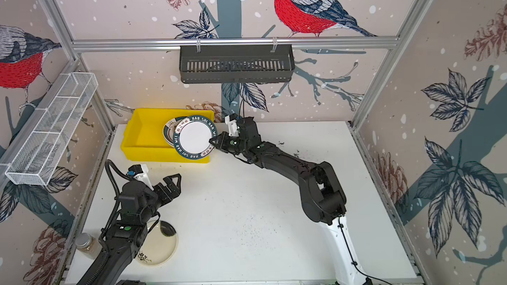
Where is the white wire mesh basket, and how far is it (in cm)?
(35, 162), 71.7 cm
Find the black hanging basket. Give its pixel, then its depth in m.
(199, 63), 0.972 m
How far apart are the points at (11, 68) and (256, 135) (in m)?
0.74
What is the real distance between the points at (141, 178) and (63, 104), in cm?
40.1
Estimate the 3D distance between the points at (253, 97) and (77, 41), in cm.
74.5
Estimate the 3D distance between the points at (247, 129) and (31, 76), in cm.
68.8
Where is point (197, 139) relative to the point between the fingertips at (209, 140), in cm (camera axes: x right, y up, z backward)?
-4.9, 0.6, -2.3
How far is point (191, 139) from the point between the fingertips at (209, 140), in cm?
7.6
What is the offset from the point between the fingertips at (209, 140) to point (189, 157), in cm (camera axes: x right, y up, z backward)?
-7.8, -6.6, 0.8
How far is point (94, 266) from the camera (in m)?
0.51
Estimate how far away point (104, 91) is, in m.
1.15
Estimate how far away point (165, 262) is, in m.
0.83
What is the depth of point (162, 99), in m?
1.19
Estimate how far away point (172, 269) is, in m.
0.84
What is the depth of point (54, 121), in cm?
82.6
